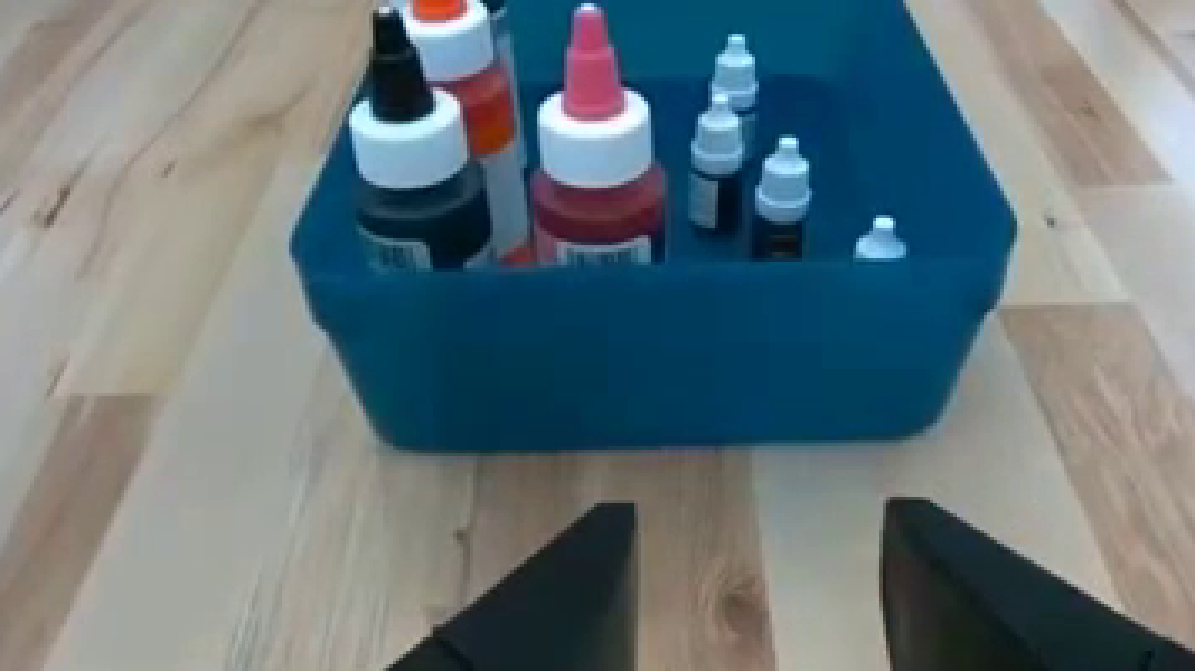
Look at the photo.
**Question:** If the white cap at (411,152) were shoved straight away from the bottle at (599,182), which way would it slide in the camera's view, left or right?
**Answer:** Left.

**Question:** Shove the bottle at (599,182) toward the white cap at (411,152): does it go left or right in this picture?
**Answer:** Left.

